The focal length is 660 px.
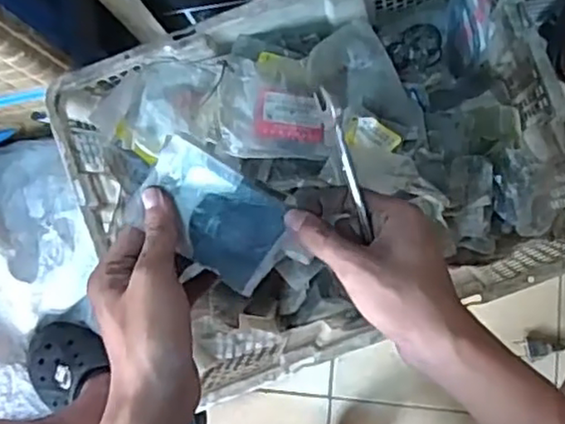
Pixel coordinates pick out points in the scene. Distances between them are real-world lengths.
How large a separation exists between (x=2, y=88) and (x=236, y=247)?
0.430 metres

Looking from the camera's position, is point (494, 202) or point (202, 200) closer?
point (202, 200)

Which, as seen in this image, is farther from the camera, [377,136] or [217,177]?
[377,136]

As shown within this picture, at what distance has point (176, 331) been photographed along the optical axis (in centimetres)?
38.9

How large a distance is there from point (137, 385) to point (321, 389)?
1.922 ft

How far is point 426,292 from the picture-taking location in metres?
0.383

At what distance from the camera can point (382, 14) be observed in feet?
2.566

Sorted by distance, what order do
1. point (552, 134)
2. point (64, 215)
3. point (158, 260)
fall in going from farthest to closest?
point (64, 215), point (552, 134), point (158, 260)

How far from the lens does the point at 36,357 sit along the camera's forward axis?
3.061 feet

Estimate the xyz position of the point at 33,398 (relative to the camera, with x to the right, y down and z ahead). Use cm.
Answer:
(-34.0, 25.5, 94.9)

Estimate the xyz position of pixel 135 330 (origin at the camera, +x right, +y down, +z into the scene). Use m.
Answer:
(-0.082, 0.066, 0.384)

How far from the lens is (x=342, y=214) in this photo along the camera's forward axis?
44.0 centimetres

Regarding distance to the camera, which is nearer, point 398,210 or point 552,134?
point 398,210

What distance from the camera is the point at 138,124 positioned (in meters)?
0.689

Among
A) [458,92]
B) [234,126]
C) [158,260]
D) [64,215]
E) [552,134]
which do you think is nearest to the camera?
[158,260]

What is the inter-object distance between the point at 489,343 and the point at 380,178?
31.8 centimetres

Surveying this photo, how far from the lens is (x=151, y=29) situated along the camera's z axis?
75.0cm

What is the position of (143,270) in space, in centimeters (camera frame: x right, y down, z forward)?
(-8.2, 3.4, 39.9)

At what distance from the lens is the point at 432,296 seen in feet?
1.257

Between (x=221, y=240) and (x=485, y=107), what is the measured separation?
441 millimetres

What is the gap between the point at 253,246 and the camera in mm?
434

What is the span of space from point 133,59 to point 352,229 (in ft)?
1.138

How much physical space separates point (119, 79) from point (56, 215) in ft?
0.798
